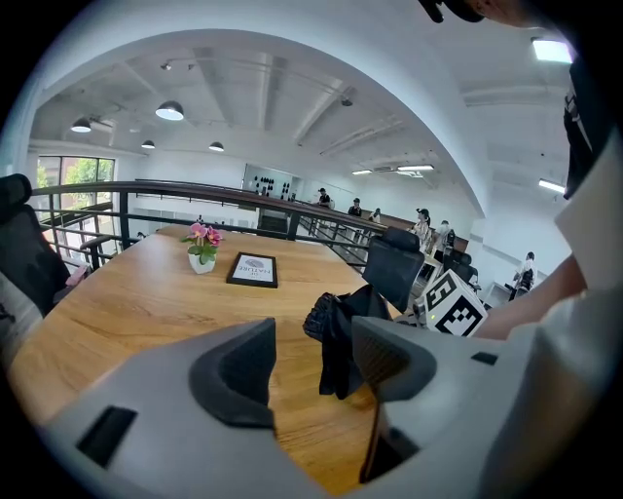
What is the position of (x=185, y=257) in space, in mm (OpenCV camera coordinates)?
(-435, 35, 415)

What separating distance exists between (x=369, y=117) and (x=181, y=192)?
413.4cm

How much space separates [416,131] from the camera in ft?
7.79

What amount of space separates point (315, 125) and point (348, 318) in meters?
5.26

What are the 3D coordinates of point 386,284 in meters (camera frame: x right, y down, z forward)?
(0.628, 0.306, 1.131)

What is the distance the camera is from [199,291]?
1.013 ft

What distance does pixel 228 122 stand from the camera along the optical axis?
3.53 metres

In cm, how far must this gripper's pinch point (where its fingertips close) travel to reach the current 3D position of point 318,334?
14.0

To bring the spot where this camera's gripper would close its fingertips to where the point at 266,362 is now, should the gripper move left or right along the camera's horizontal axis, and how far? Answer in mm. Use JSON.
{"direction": "left", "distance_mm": 36}

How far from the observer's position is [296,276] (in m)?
0.53

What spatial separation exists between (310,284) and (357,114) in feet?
13.97

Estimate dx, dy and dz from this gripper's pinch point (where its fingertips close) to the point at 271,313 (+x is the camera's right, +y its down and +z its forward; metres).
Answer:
(-0.105, 0.104, 0.216)

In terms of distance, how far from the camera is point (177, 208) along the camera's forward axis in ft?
12.80

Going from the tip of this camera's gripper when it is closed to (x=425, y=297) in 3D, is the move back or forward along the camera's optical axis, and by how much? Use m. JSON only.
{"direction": "forward", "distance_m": 0.082}

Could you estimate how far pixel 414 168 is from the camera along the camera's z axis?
3.30 meters

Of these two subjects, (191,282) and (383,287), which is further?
(383,287)

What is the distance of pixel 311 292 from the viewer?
1.489 feet

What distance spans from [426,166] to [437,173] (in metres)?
0.92

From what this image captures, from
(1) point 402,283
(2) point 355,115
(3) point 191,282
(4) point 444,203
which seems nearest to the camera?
(3) point 191,282

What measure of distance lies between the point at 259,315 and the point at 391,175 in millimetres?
6069

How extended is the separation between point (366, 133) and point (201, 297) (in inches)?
187.95

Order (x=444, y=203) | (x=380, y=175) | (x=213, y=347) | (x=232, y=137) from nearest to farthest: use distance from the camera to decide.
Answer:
1. (x=213, y=347)
2. (x=444, y=203)
3. (x=232, y=137)
4. (x=380, y=175)

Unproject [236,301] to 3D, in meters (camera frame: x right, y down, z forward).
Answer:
(-0.186, 0.134, 0.327)

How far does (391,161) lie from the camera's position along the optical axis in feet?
13.21

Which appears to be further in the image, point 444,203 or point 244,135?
point 244,135

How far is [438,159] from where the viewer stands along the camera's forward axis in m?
2.77

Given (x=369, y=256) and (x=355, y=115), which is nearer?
(x=369, y=256)
